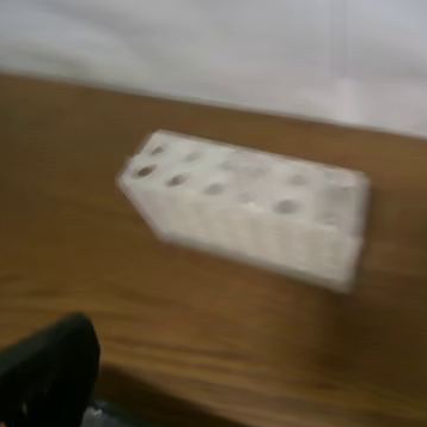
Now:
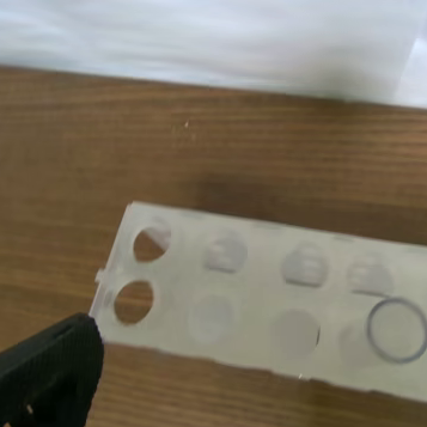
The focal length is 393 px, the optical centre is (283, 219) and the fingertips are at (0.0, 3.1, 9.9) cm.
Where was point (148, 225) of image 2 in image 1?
[162, 142]
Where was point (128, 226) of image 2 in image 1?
[152, 142]
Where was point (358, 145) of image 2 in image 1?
[313, 141]
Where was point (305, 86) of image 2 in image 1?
[284, 108]
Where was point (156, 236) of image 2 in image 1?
[163, 146]
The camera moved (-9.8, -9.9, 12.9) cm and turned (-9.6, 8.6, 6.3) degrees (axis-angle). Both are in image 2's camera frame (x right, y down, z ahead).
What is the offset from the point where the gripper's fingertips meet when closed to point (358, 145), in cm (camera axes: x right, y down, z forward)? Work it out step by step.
Match in image 1: (313, 141)
Lens distortion: small
With the camera's turn undone = (313, 141) rotated by (9.6, -8.6, -6.3) degrees = (241, 70)
Disparity in x = 241 - 358 = -117 px
Pixels from centre = 241 - 283 = -42 px
Depth = (focal length * move right - pixels from centre * move ahead) / disparity = (393 * (-9.8) - (-42) * 12.9) / (-117) = (-3851.4 - (-541.8)) / (-117) = -3309.6 / (-117) = 28.3 cm
Right of the camera = (x - centre x) * depth / focal length = (358 - 283) * 28.3 / 393 = 5.4 cm
Down from the camera = (y - centre y) * depth / focal length = (145 - 219) * 28.3 / 393 = -5.3 cm
Offset = (right, down, depth) - fingertips = (5.4, -5.3, 28.3) - (0.0, 3.1, 9.9) = (5.4, -8.4, 18.4) cm
Between the fingers? no
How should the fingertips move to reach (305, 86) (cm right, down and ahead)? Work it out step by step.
Match in image 1: (284, 108)
Lens distortion: small
With the camera's turn undone = (284, 108) rotated by (9.6, -8.6, -6.3) degrees = (206, 35)
Disparity in x = 206 - 305 = -99 px
Pixels from centre = 206 - 283 = -77 px
Depth = (focal length * move right - pixels from centre * move ahead) / disparity = (393 * (-9.8) - (-77) * 12.9) / (-99) = (-3851.4 - (-993.3)) / (-99) = -2858.1 / (-99) = 28.9 cm
Right of the camera = (x - centre x) * depth / focal length = (305 - 283) * 28.9 / 393 = 1.6 cm
Down from the camera = (y - centre y) * depth / focal length = (86 - 219) * 28.9 / 393 = -9.8 cm
Offset = (right, down, depth) - fingertips = (1.6, -9.8, 28.9) - (0.0, 3.1, 9.9) = (1.6, -12.9, 19.0) cm
Between the fingers? no
